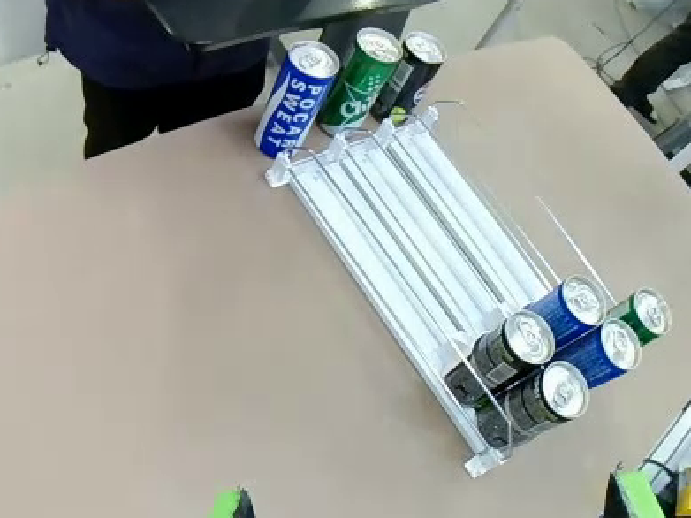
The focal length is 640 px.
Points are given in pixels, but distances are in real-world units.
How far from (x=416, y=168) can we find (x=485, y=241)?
118mm

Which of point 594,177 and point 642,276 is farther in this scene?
point 594,177

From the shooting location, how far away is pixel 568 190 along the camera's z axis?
0.86m

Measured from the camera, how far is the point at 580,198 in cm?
86.3

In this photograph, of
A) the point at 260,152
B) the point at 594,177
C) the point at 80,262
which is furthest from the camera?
the point at 594,177

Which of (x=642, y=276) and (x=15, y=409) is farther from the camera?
(x=642, y=276)

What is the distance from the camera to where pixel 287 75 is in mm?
607

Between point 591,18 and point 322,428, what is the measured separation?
332.9 cm

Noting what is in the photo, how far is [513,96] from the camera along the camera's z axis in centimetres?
92.4

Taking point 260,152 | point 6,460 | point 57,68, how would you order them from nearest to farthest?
point 6,460
point 260,152
point 57,68

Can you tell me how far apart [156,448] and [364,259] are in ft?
0.93

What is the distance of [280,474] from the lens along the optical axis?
0.53 m

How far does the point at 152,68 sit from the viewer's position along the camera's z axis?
0.86 metres

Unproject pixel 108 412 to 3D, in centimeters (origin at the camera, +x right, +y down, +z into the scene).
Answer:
(-19.9, 12.5, 50.0)

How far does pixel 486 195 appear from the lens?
790 mm

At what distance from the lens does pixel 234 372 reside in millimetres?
558

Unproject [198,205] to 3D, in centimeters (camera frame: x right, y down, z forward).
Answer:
(-14.7, -5.4, 63.0)

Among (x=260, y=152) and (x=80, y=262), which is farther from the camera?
(x=260, y=152)

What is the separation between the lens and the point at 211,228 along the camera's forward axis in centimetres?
62.2

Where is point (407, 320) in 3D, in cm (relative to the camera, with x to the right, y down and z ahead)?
(6.2, 6.2, 64.0)

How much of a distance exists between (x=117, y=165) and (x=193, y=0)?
0.623 ft

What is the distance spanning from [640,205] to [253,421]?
0.69 meters

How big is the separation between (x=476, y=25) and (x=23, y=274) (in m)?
2.54
